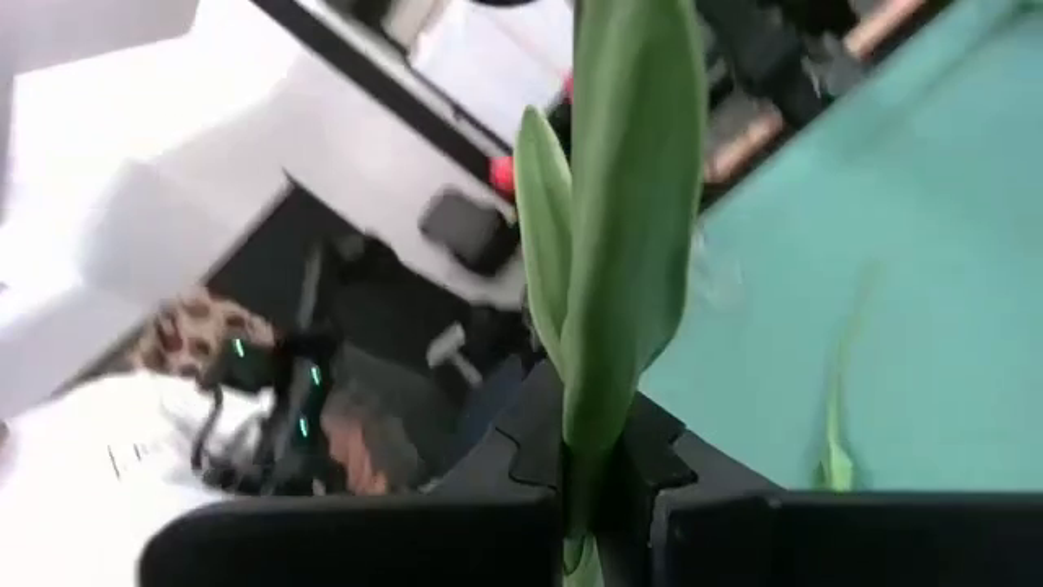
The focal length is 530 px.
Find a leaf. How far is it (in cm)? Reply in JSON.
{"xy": [639, 98], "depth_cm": 6.6}
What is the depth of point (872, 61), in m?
0.673
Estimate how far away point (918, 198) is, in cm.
48.8
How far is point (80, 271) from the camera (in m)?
2.934
